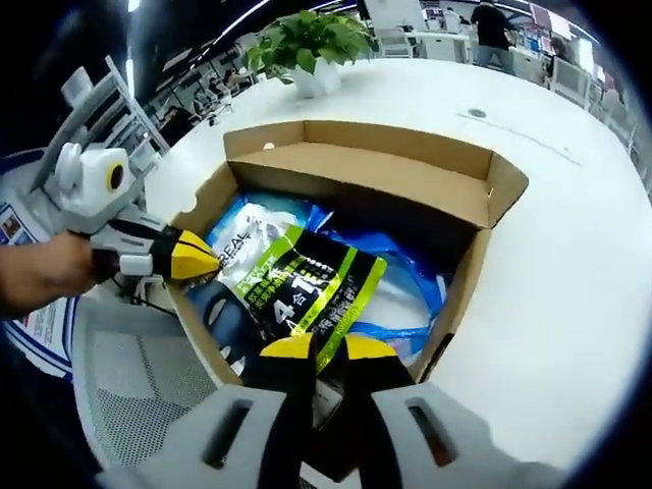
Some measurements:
- Depth estimate for the point at (442,217), please. I need it in meters.
- Roughly 0.116 metres.
- Could you estimate how far the point at (464,186) is from the camera, in meters?
- Roughly 0.166 metres.
- Report the point-to-point distance between the point at (414,331) and the point at (442,217). I need it in meters.
- Roughly 0.071 metres.
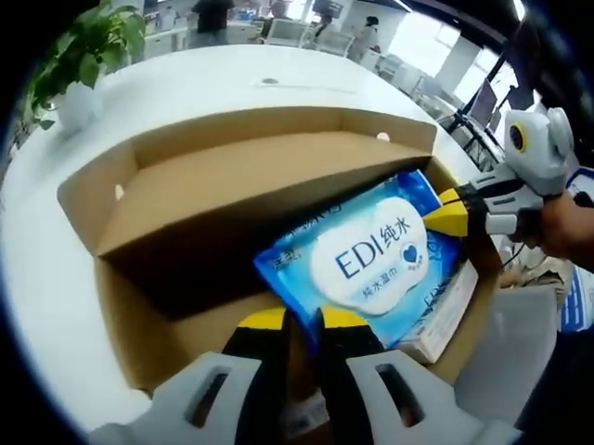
- Depth estimate for the point at (249,62), please. I need it in meters.
- Roughly 0.435 metres.
- Could you estimate how far the point at (390,215) is from the camera, in meters?
- Roughly 0.148 metres.
- Report the point-to-point distance between the point at (270,89) and the point at (390,215). I need it in meters.
- Roughly 0.363 metres.
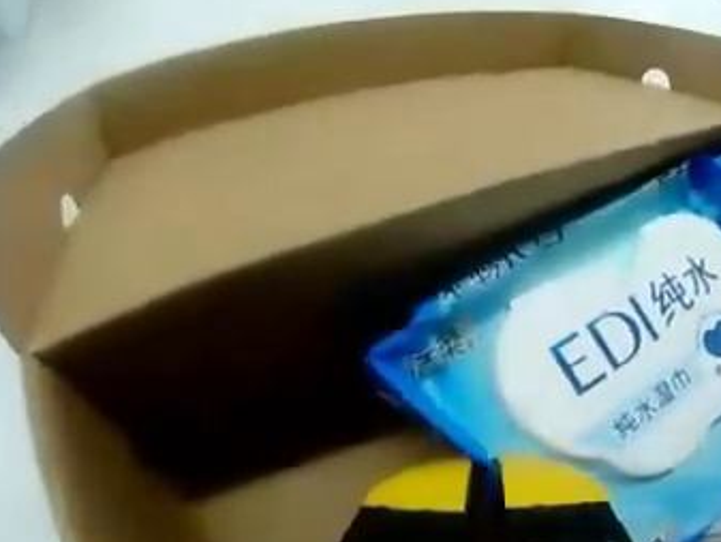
- Depth estimate for the point at (416,292), please. I need it in meters.
- Roughly 0.133 metres.
- Could you estimate how far the point at (309,330) is from the camera, in meters?
- Roughly 0.126 metres.
- Report the point-to-point distance between the point at (456,24) and the point at (416,292). I need it in meters.
- Roughly 0.182 metres.
